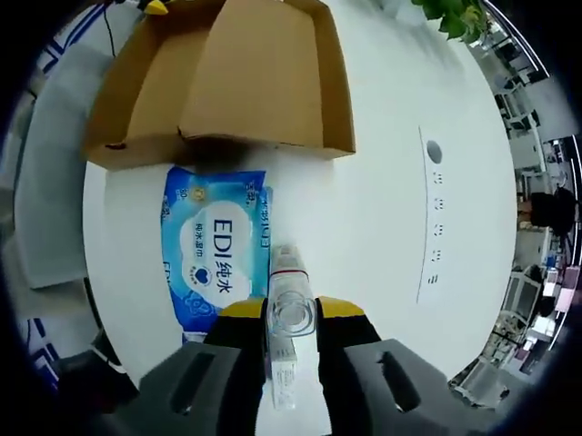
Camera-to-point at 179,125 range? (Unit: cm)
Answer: 11.5
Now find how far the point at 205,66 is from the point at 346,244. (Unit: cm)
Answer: 24.5
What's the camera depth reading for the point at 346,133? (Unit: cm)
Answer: 18.2
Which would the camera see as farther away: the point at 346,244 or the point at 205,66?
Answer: point at 346,244
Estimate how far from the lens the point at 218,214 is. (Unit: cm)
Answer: 17.1
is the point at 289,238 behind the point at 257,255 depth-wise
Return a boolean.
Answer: True
